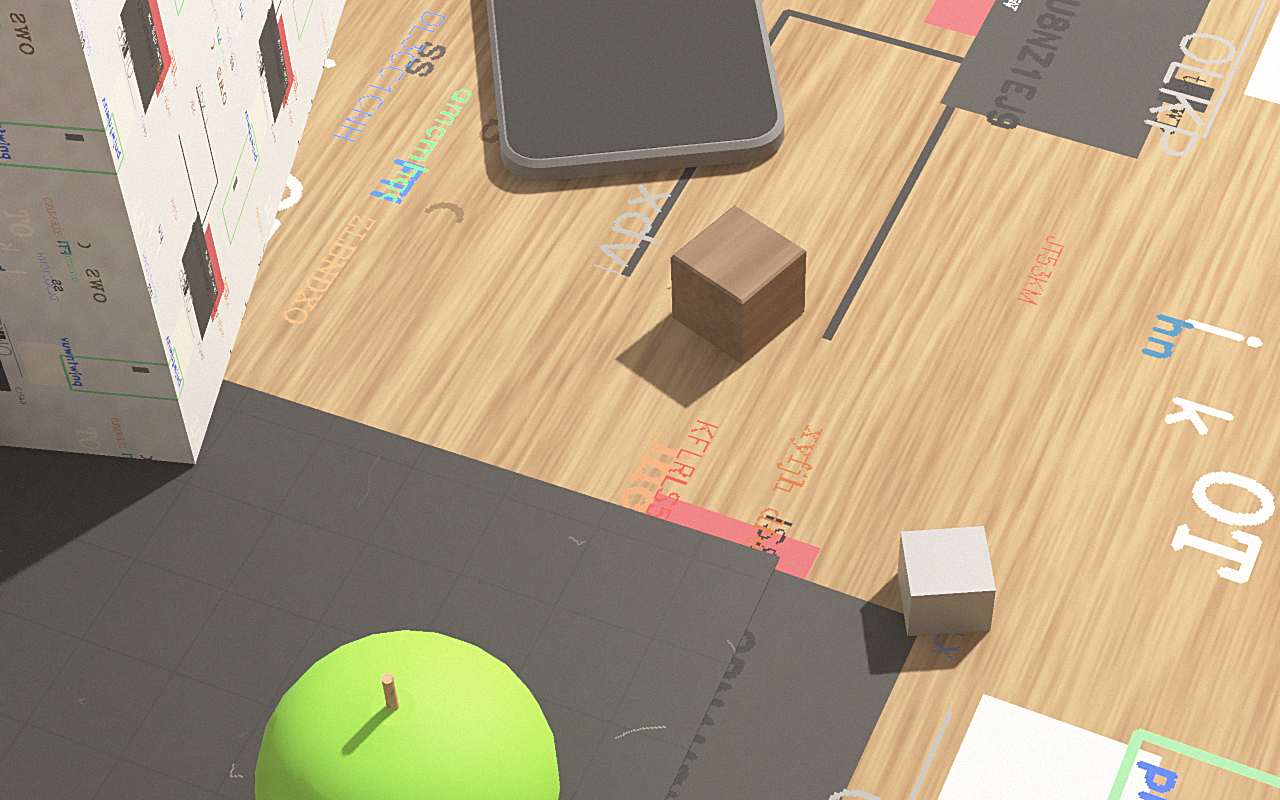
Q: How far do you reckon the cube at (x=738, y=284) is from the spot at (x=552, y=546)? Give it in millimetres.
A: Roughly 80 mm
Q: Estimate the real-world distance between the block at (x=946, y=581) and the spot at (x=565, y=175). Give it in millimetres.
A: Roughly 170 mm
Q: Quick one: depth of the cube at (x=738, y=284)? Give it in millimetres.
A: Roughly 613 mm
Q: Now determine: the block at (x=946, y=581) or the spot at (x=565, y=175), which is farther from the camera?
A: The spot at (x=565, y=175)
